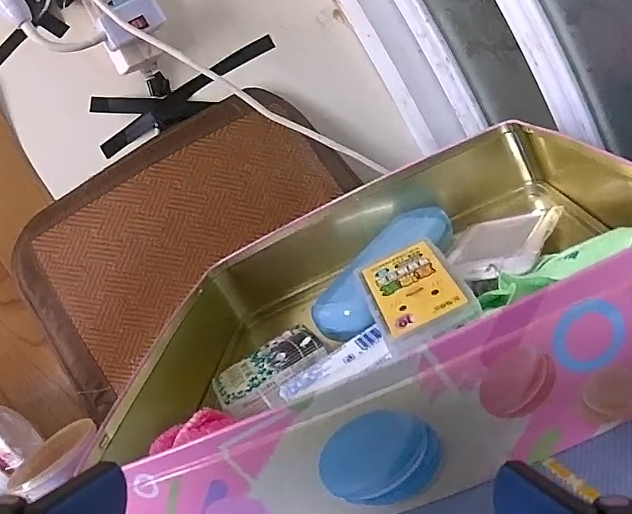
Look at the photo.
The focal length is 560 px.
Tell me how much more distant the blue case at (343, 308) is than the yellow card pack at (417, 294).
(A) 0.080 m
(B) 0.053 m
=> (B)
Where along the depth axis is the green patterned pack at (273, 362), counting from the camera?
(A) 0.358 m
(B) 0.167 m
=> (A)
Which one's nearer, the spot at pixel (109, 116) or the spot at pixel (383, 98)?
(A) the spot at pixel (383, 98)
(B) the spot at pixel (109, 116)
=> (B)
Judging by depth only, is the pink tin box at (473, 407) nearer to the viewer than the spot at pixel (240, 40)?
(A) No
(B) Yes
=> (B)
Give me the range from the camera to the spot at pixel (98, 361).
(A) 0.273 m
(B) 0.550 m
(C) 0.136 m
=> (B)
How distant is the green patterned pack at (273, 362) from the blue case at (343, 308)?
(A) 0.092 m
(B) 0.058 m
=> (B)
between the spot at pixel (352, 419) and the spot at pixel (182, 142) which is further from camera
(A) the spot at pixel (352, 419)
(B) the spot at pixel (182, 142)
=> (B)
